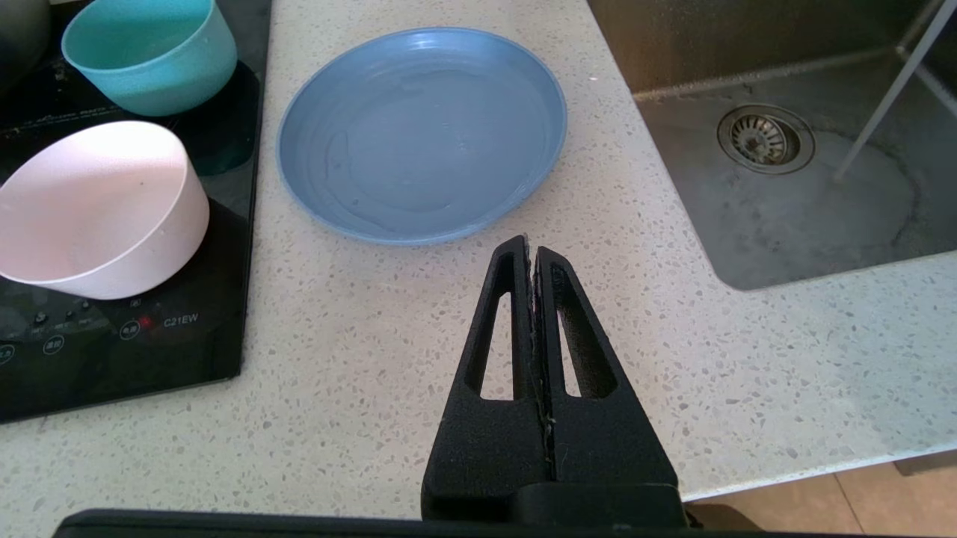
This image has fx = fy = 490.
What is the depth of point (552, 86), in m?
0.344
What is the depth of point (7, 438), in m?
0.272
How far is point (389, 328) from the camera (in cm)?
28.8
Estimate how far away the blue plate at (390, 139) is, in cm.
32.9
